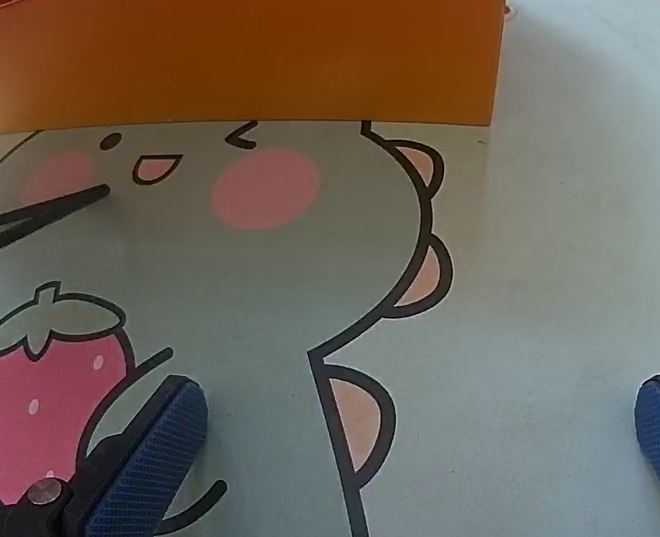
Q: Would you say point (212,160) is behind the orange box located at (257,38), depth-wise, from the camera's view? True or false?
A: True
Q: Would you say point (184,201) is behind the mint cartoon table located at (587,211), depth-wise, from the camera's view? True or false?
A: True
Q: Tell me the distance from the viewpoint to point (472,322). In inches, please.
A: 4.9
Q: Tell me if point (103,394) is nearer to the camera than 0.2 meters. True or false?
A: True
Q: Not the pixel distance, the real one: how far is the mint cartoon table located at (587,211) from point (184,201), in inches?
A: 5.1
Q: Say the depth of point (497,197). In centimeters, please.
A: 14.7
